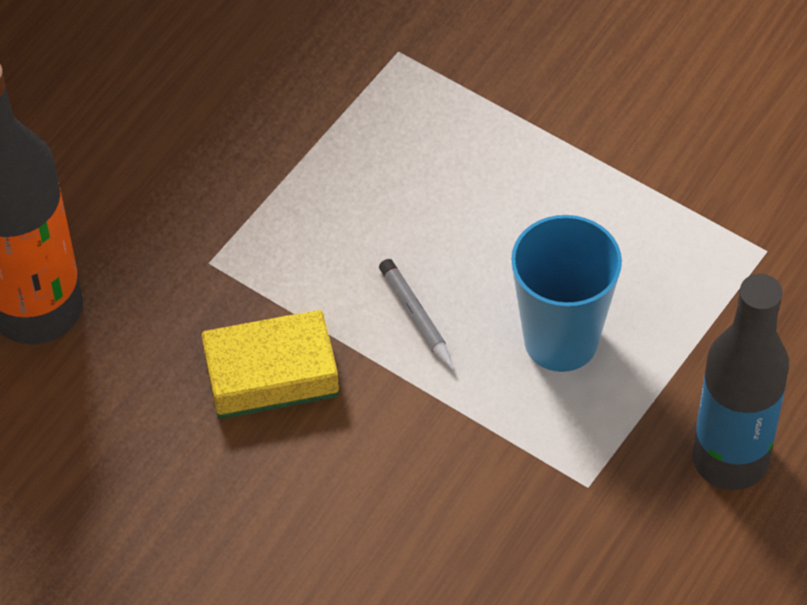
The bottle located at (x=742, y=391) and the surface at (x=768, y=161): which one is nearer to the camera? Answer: The bottle located at (x=742, y=391) is the nearer one.
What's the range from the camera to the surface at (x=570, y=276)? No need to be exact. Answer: The camera is 2.1 m from the surface at (x=570, y=276).
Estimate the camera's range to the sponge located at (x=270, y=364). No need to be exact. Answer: That's 2.0 m.
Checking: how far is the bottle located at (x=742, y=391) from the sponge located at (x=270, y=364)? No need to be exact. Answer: Straight line: 0.4 m.
